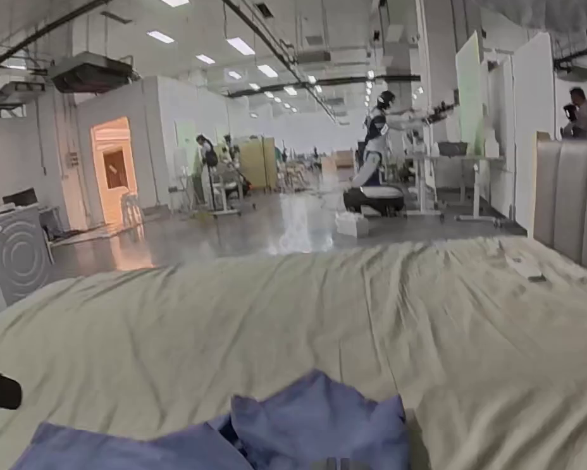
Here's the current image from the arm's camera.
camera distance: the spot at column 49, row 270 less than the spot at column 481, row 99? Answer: yes
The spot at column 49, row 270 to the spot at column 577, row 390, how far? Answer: 133.2in
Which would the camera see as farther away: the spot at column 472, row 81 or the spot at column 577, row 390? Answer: the spot at column 472, row 81
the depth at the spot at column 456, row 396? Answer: 15.8in
